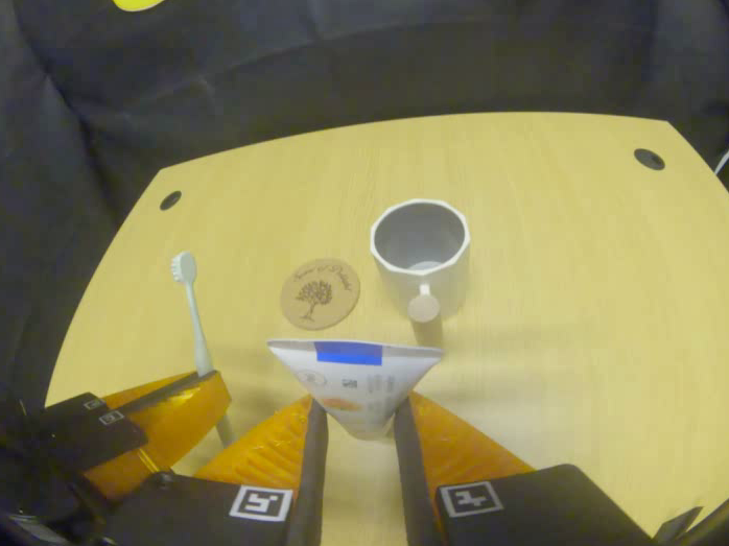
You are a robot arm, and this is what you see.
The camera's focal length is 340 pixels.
<question>Distance from camera: which is greater, the round wooden coaster or the white toothpaste tube?</question>
<answer>round wooden coaster</answer>
<question>How wide must the gripper open to fit around the round wooden coaster in centimeters?</question>
<answer>9.6</answer>
